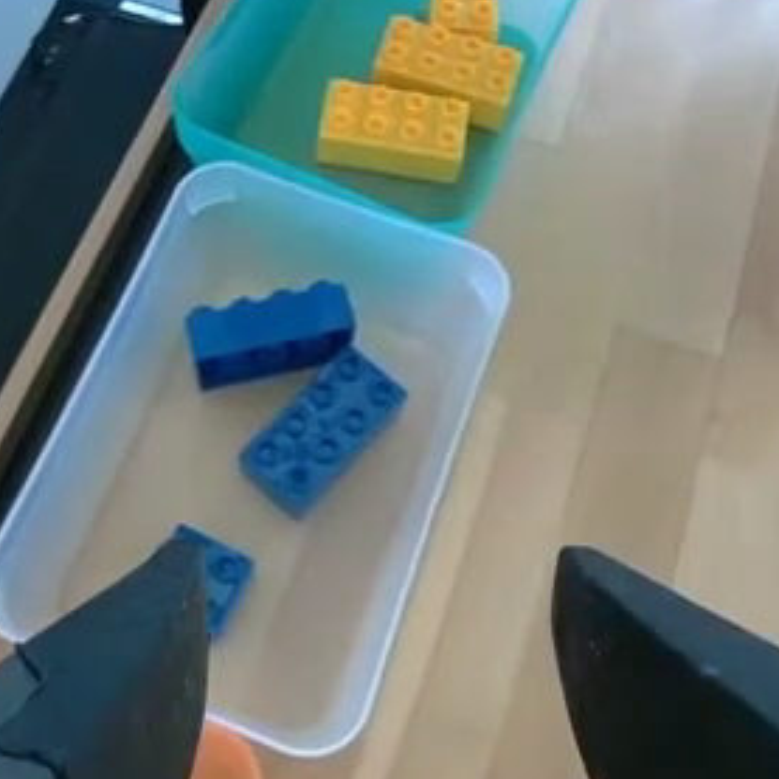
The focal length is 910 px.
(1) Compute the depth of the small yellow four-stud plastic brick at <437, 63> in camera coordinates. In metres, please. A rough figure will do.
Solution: Looks like 0.41 m.
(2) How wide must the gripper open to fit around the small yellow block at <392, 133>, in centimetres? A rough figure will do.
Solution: 4 cm, roughly.
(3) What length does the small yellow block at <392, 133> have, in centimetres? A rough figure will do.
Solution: Looks like 6 cm.
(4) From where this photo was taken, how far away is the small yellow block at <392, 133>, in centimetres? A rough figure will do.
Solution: It's 40 cm away.
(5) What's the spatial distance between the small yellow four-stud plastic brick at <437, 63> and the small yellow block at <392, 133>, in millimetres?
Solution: ~40 mm
